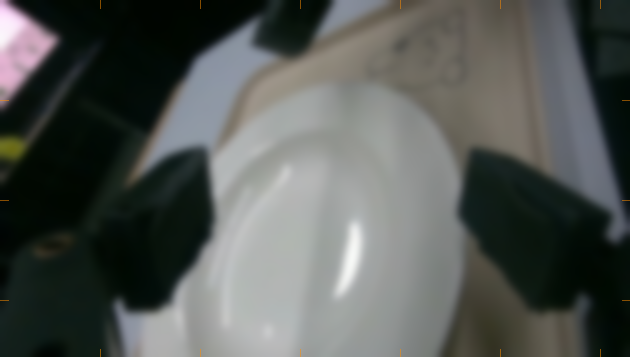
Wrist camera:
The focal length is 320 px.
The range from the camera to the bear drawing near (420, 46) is 23 cm.
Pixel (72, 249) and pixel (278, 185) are 18 cm apart.
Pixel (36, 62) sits 152 cm from the camera.
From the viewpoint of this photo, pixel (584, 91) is 15 cm away.
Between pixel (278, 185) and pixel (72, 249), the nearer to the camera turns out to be pixel (72, 249).
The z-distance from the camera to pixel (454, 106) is 19 cm.
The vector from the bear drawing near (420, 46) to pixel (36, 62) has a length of 196 cm.
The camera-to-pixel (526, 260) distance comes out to 7 cm.
